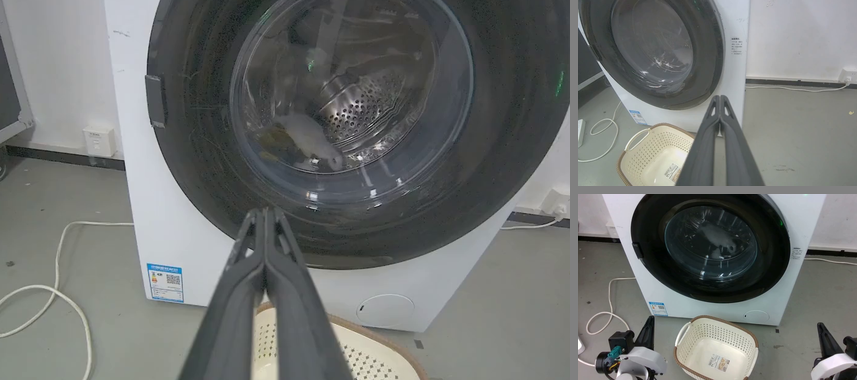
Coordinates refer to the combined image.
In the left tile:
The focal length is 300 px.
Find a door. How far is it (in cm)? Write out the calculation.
Position in the image: (515, 127)
Edge pixels: (155, 128), (559, 128)
Apparent span = 559 - 155 = 404 px
Actual span ≈ 48.4 cm
Distance = focal length · actual span / apparent span = 300 · 48.4 / 404 = 35.9 cm
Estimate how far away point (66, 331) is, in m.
0.588
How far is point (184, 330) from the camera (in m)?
0.620
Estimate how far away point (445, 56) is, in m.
0.357
